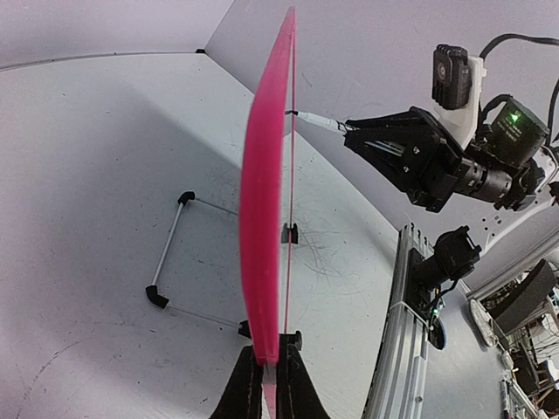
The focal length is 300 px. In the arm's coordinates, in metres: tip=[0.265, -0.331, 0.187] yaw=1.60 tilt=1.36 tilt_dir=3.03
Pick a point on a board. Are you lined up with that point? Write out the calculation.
Board: at (261, 201)
Spot straight below the gripper: (151, 408)
Error right in the image: about -0.038 m (as if seen from straight overhead; perspective puts the point's pixel right of the landing spot)
Error up in the image: about 0.001 m
Image right, in the arm's axes = (cos(yaw), sin(yaw)) = (cos(1.60), sin(1.60)) = (-0.029, 1.000)
Image up, in the arm's axes = (-sin(yaw), cos(yaw)) = (-1.000, -0.029)
Move = error right * image right + error up * image up = -0.038 * (-0.029, 1.000) + 0.001 * (-1.000, -0.029) = (0.000, -0.038) m
Target = tip + move = (0.265, -0.331) + (0.000, -0.038) = (0.265, -0.369) m
Length of the move = sqrt(0.000^2 + (-0.038)^2) = 0.038 m
Lined up (within 0.02 m)? 0.038 >= 0.02, so no
